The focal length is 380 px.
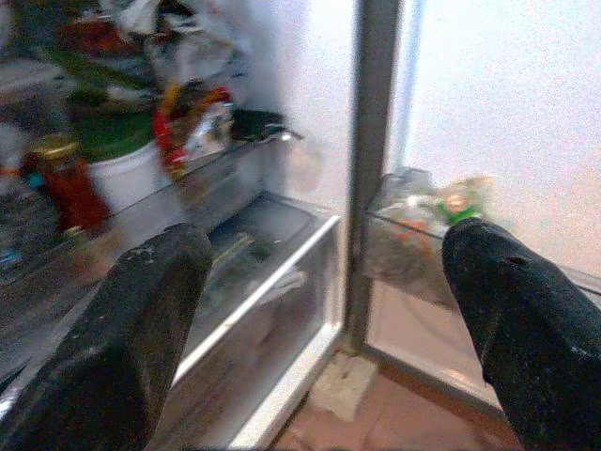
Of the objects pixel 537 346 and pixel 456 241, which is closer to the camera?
pixel 537 346

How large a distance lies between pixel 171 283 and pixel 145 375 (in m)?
0.017

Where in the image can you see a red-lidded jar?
(66, 182)

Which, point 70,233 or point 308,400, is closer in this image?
point 70,233

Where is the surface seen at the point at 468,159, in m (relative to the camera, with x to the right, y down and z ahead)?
(0.183, -0.076, 0.424)

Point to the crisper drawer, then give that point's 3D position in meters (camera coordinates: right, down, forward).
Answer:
[264,282], at (-0.052, 0.072, 0.497)

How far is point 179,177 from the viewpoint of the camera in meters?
0.468

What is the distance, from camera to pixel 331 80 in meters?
0.472

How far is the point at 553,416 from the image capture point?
6.0cm

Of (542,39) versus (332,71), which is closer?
(542,39)

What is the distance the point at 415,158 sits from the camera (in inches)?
18.12

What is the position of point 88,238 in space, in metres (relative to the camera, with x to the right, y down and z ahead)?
(-0.226, 0.012, 0.398)

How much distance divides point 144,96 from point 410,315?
0.496 meters

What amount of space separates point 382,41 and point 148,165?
294 mm

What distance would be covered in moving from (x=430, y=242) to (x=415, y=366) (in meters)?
0.379

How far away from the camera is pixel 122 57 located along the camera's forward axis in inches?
18.74

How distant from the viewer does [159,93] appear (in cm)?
46.4

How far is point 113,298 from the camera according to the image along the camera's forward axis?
6.3cm

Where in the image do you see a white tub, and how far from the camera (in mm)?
[131,175], 426 mm

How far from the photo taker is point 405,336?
65.2cm
